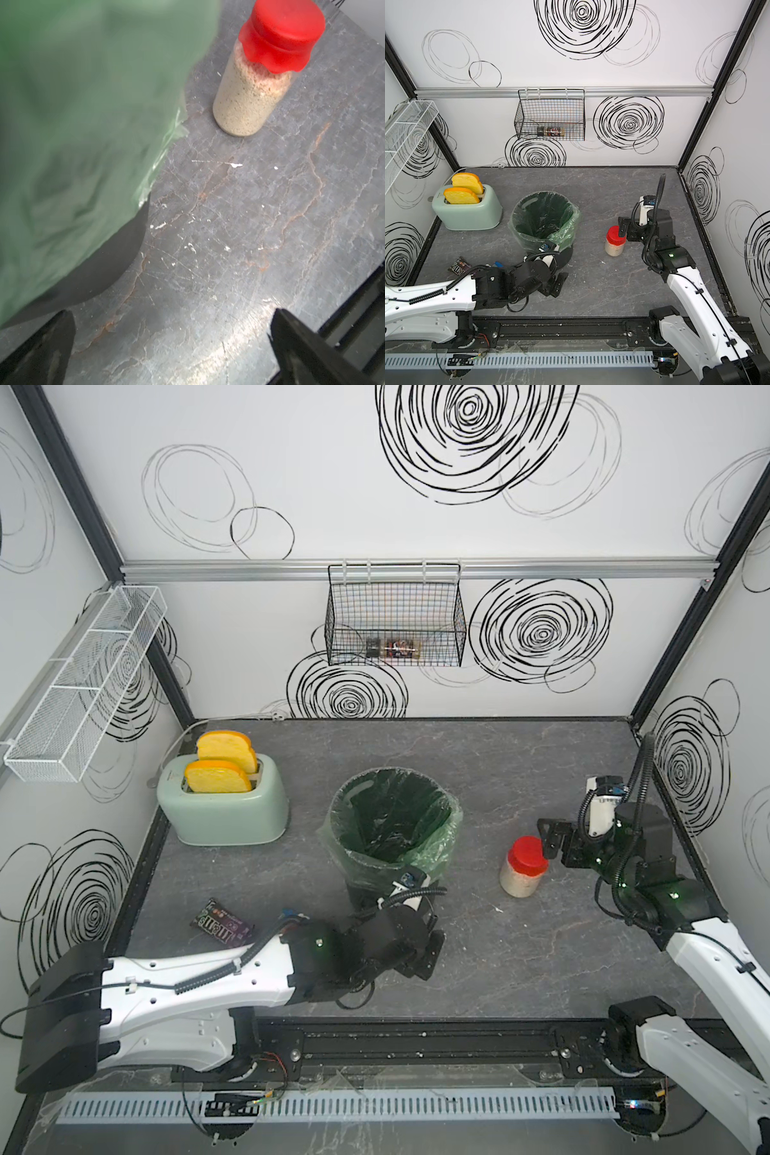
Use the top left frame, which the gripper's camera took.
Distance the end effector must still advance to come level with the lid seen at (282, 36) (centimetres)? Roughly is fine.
15
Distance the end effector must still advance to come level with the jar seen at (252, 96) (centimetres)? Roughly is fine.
19
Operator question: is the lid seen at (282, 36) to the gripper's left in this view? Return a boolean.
False
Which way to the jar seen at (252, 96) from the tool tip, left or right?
right
